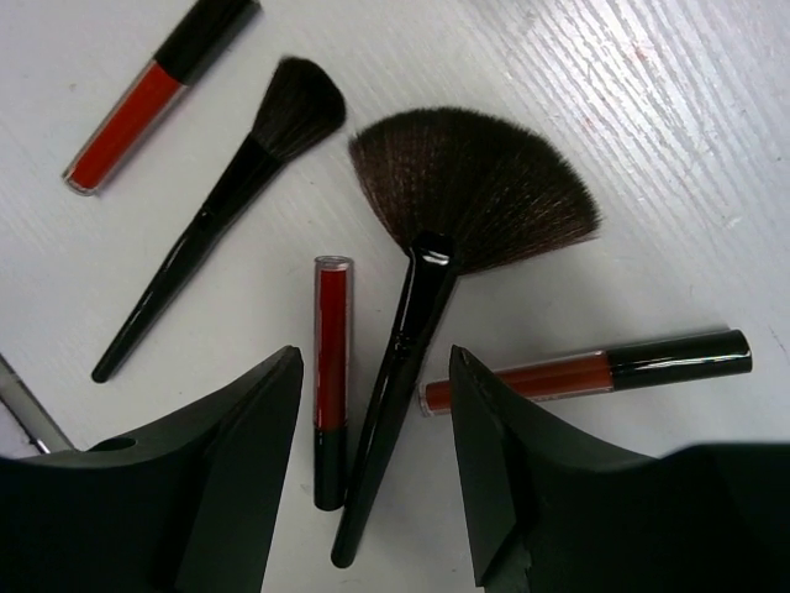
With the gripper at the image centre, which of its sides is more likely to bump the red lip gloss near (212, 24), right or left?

left

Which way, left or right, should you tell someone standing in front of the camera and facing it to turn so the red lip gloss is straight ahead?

right

